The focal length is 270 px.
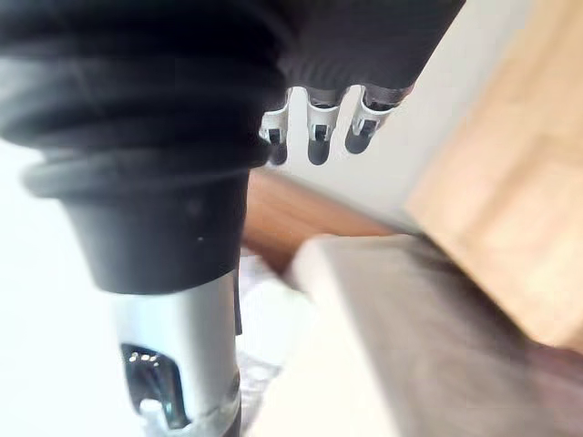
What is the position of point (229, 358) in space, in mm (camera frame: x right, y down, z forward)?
(-15, 35, 76)

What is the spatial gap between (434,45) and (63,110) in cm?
9.3

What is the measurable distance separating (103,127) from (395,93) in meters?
0.095

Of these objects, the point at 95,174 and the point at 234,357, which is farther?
the point at 234,357

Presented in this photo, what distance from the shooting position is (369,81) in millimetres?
90

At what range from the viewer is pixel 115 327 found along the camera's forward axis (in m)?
0.066

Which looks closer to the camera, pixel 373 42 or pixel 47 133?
pixel 47 133

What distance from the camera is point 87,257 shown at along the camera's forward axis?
2.43 inches

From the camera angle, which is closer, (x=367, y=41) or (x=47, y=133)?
(x=47, y=133)

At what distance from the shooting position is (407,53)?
0.256 feet

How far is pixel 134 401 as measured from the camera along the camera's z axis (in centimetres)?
6.7

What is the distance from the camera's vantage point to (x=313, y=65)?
79mm

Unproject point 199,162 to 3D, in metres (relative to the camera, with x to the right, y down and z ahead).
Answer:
(-0.017, -0.014, 0.056)

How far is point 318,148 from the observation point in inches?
7.05

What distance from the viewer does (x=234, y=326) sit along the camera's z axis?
79 millimetres

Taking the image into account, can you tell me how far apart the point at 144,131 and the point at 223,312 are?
4.6 centimetres

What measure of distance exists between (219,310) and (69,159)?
0.046 meters

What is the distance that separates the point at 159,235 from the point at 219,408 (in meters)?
0.050

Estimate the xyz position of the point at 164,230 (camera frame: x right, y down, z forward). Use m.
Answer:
(-0.026, 0.000, 0.059)

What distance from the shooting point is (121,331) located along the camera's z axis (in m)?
0.065
